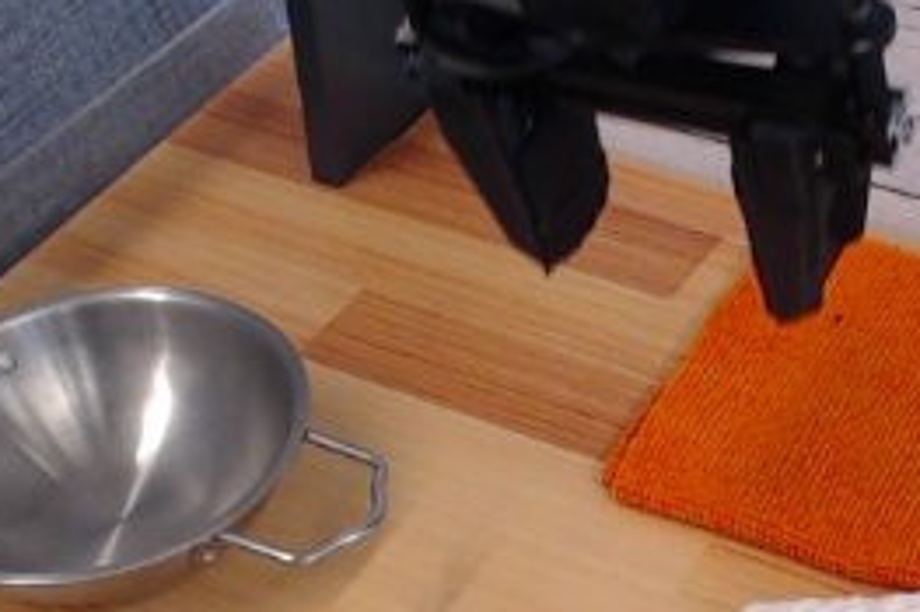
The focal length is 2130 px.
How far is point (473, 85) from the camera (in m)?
0.387
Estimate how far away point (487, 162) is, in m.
0.401
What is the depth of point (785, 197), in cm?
37.0
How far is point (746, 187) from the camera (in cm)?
37.3
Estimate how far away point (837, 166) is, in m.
0.373
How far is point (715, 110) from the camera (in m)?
0.375
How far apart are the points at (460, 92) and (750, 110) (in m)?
0.056
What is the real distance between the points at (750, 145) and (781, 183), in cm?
0.9
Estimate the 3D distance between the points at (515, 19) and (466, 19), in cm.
2.1
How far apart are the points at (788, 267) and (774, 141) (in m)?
0.032
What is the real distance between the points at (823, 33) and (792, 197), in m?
0.031
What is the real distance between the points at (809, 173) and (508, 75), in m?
0.064
